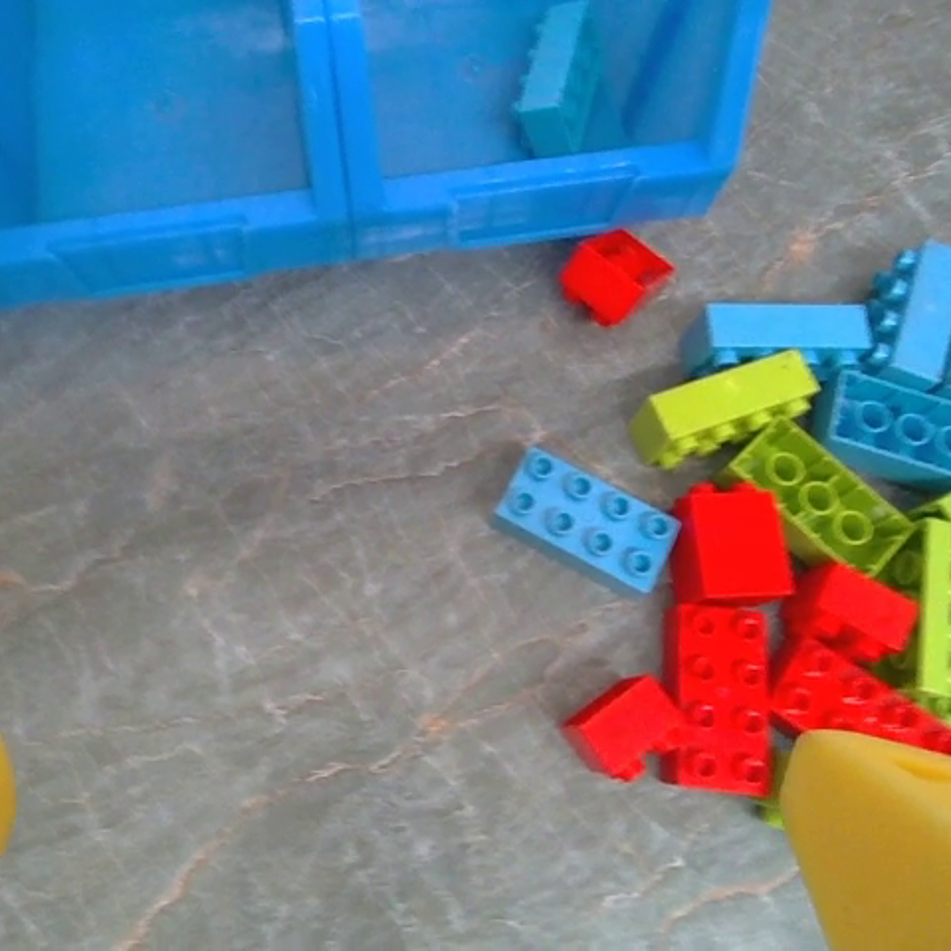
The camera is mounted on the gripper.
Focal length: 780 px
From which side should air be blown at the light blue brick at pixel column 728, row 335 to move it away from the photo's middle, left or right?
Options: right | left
left
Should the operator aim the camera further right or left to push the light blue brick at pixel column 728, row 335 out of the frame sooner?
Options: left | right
left
